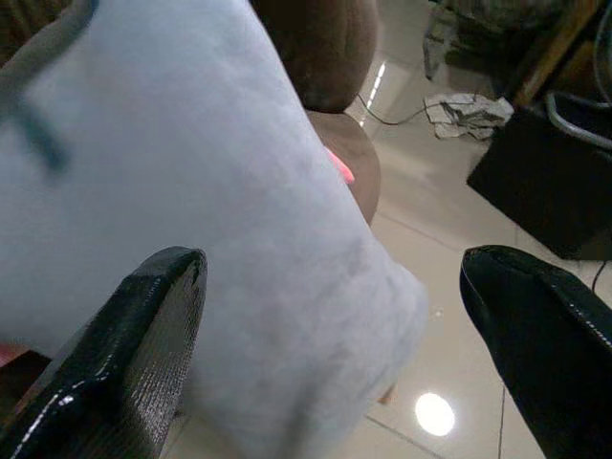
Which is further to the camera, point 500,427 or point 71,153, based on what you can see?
point 500,427

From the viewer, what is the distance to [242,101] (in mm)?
206

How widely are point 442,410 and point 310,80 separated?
0.712 m

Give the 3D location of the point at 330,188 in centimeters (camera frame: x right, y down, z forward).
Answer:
(1.5, -2.4, 24.5)

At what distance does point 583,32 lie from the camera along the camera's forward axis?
1033 mm

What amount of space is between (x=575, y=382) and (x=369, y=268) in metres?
0.207

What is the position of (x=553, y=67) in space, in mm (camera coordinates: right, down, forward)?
(746, -484, 1168)

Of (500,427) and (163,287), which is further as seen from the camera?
(500,427)

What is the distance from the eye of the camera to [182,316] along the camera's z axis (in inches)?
3.26

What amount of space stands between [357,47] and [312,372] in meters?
0.589

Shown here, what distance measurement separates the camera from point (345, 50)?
66.2 centimetres

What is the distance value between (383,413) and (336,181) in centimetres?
67.9

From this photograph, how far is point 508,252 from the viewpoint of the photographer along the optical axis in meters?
0.084

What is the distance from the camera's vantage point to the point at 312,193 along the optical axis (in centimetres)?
23.2

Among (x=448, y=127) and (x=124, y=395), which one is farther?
(x=448, y=127)

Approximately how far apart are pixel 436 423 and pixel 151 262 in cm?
86.0

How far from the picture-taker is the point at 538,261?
78mm

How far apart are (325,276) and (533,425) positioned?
168mm

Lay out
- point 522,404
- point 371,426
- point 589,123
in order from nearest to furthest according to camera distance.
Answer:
point 522,404
point 371,426
point 589,123

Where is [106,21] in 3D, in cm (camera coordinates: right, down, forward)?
(-9.4, -9.6, 18.0)

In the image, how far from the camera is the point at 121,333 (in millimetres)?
62

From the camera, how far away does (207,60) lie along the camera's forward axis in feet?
0.646

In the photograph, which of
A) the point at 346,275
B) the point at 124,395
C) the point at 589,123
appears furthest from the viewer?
the point at 589,123
